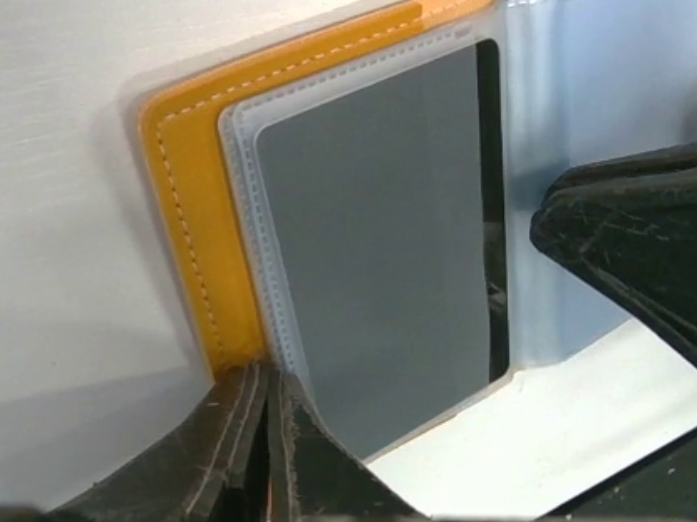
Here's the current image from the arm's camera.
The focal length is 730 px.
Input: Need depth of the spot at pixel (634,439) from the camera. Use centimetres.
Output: Around 26.1 centimetres.
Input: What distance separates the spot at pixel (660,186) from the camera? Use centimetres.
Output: 14.2 centimetres or so.
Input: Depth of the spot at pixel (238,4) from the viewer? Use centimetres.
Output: I'd say 12.2 centimetres.
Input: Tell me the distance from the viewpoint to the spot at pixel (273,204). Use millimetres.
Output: About 136 millimetres from the camera.
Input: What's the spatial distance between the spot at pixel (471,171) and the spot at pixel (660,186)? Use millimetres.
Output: About 38 millimetres apart.
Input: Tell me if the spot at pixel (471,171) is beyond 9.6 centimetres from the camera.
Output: yes
